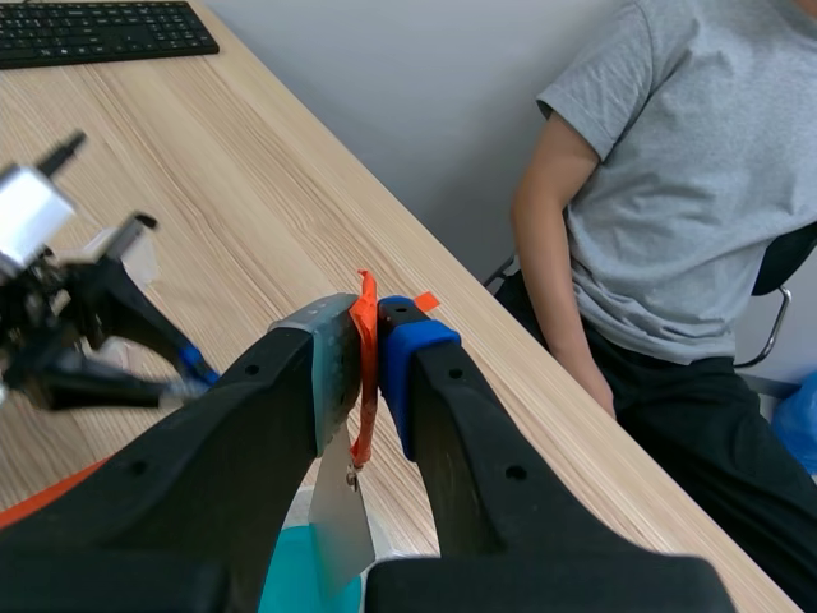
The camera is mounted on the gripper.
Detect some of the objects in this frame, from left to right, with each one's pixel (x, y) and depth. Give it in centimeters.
1. black keyboard: [32, 35]; 59.2 cm
2. teal plastic container: [292, 584]; 32.4 cm
3. black chair: [787, 254]; 83.7 cm

